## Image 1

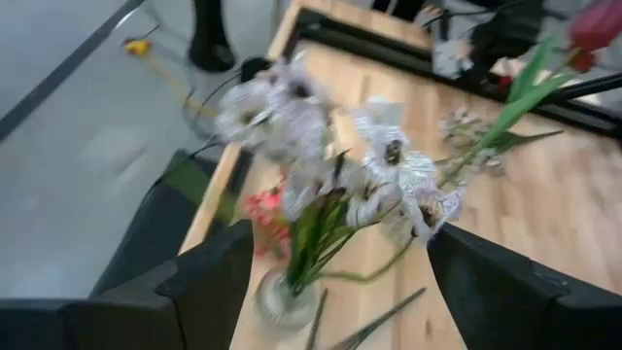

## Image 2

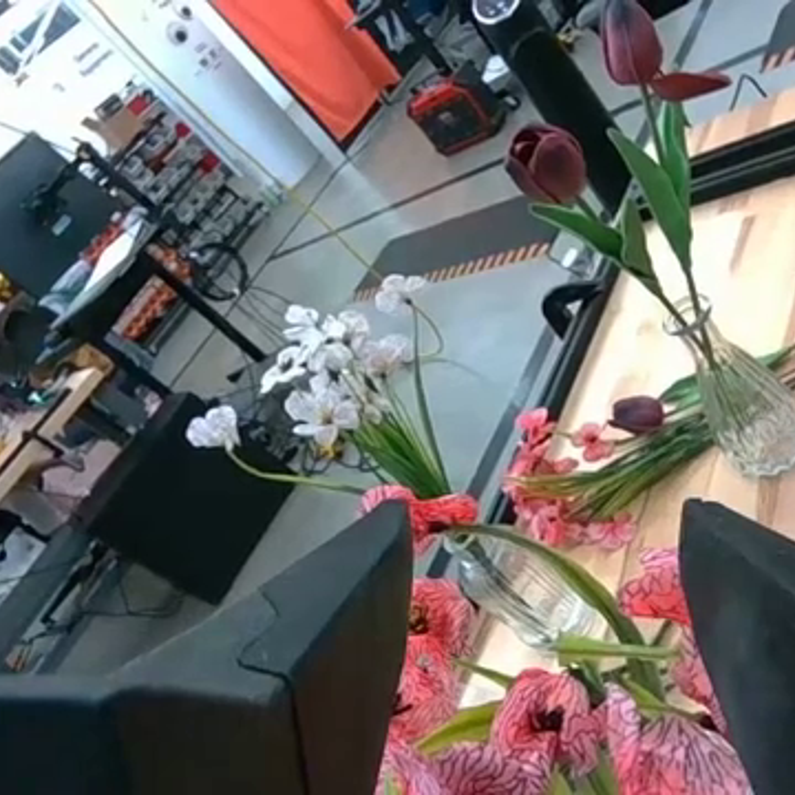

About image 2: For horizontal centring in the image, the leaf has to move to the left.
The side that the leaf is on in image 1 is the right.
